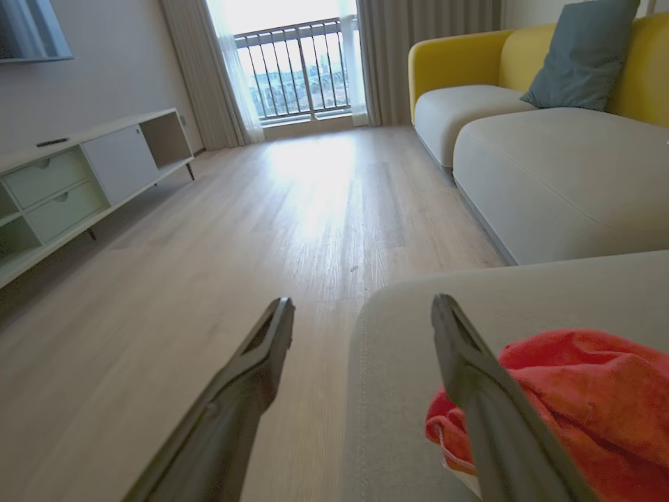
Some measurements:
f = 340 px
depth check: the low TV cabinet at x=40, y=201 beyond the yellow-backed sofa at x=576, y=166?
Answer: Yes.
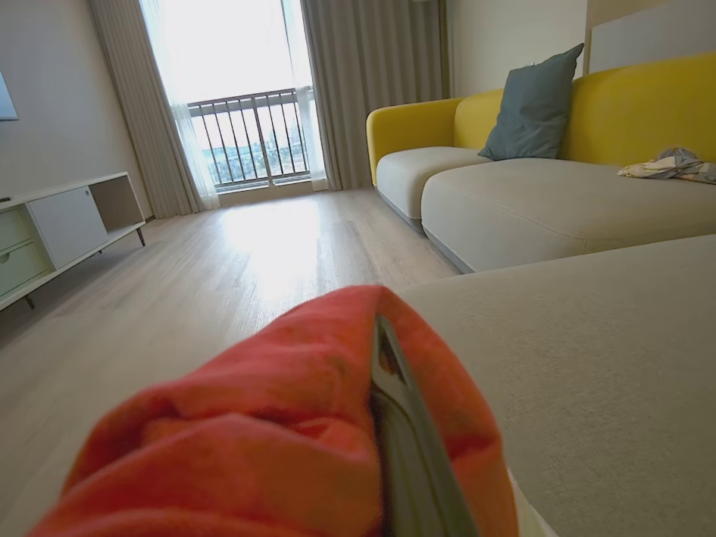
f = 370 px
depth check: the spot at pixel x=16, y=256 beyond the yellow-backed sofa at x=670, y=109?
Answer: Yes.
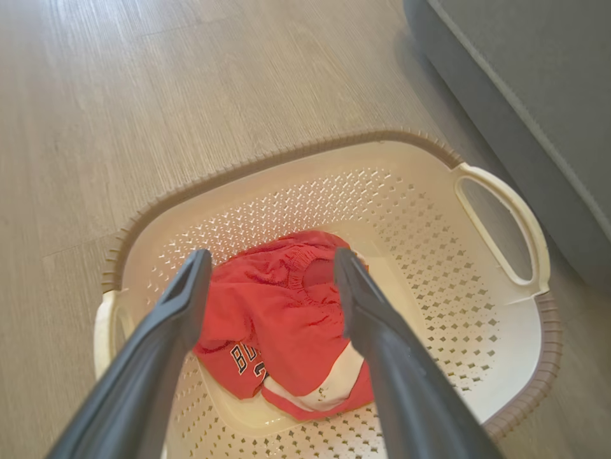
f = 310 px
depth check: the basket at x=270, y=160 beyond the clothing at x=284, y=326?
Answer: No.
